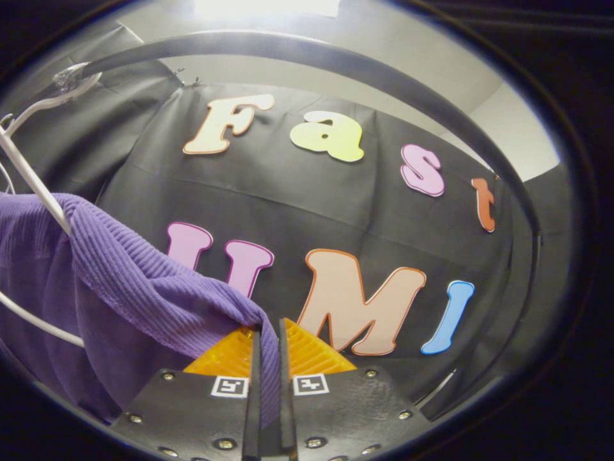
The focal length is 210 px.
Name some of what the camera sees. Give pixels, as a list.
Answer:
- hanger [30, 179]
- rail [368, 70]
- garment [139, 287]

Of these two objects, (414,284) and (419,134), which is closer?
(414,284)

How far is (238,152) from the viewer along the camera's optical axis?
0.51 meters

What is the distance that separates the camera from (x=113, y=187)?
1.311ft

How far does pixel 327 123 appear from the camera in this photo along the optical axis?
1.991ft

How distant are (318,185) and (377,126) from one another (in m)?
0.43

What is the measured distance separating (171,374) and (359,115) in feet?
2.89

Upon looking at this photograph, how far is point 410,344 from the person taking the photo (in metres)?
0.44

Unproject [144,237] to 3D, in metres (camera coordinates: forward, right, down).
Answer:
(0.392, -0.401, 0.017)

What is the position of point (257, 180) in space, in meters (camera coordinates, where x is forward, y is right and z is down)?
(0.482, -0.119, -0.143)

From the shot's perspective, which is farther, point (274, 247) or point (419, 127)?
point (419, 127)

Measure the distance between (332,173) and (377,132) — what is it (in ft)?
1.08

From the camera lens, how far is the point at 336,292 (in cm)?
41.7

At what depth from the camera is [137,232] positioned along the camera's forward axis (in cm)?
38.9

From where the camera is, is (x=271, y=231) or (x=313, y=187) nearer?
(x=271, y=231)

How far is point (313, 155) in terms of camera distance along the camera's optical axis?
54.1 cm

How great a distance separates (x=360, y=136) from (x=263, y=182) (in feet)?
1.28

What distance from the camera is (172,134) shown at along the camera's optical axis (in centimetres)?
51.4
